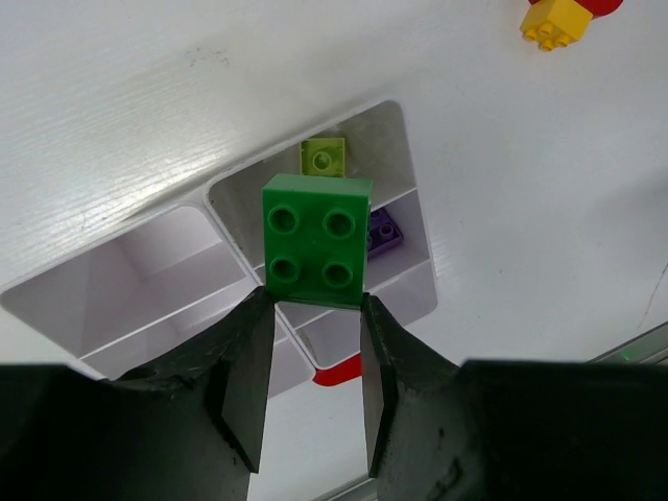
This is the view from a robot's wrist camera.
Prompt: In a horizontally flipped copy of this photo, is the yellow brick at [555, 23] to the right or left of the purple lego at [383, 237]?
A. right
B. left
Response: B. left

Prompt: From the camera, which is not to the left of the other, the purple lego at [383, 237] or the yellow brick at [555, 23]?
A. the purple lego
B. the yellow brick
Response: B. the yellow brick

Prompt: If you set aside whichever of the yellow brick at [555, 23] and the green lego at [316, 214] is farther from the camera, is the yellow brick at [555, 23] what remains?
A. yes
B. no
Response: B. no

